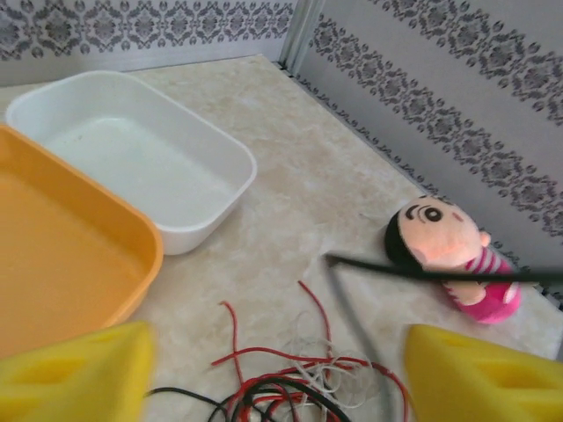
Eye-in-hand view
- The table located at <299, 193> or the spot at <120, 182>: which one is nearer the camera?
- The spot at <120, 182> is closer.
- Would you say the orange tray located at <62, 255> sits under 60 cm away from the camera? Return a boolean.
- true
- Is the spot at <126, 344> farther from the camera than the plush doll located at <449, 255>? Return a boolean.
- false
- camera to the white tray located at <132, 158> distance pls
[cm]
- Depth: 42.8 cm.
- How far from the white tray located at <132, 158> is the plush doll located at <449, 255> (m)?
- I'd say 0.395 m.
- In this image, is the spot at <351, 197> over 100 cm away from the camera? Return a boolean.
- false
